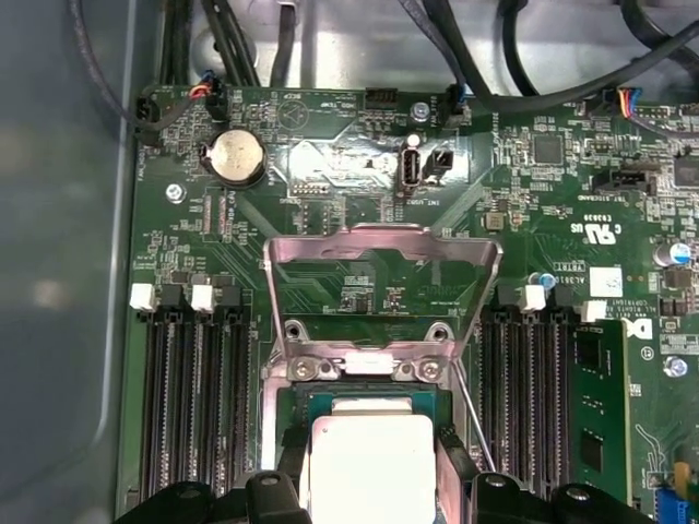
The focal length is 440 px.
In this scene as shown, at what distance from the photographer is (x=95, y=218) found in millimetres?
146

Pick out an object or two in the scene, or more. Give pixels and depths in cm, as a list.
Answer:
- glossy green board (513,186): 17.2 cm
- cpu (371,480): 14.7 cm
- cover (382,239): 16.6 cm

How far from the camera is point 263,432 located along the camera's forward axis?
6.24 inches

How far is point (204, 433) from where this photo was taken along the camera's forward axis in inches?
6.20

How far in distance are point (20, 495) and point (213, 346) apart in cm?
6.7

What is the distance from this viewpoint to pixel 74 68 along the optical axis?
0.434 feet

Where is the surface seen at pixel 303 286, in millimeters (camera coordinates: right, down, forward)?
(-17, 8, 165)

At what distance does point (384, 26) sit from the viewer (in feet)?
0.625

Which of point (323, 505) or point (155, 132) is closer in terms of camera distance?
point (323, 505)

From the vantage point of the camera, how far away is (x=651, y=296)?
169 millimetres

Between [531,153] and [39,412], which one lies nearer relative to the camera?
[39,412]

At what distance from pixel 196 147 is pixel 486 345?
0.135 m

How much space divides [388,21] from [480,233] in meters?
0.104

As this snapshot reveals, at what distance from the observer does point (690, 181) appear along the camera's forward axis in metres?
0.174

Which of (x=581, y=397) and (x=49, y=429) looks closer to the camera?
(x=49, y=429)

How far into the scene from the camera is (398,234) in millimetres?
166

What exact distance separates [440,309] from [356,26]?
0.422ft

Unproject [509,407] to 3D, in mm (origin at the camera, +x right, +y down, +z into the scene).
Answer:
(60, 53, 161)
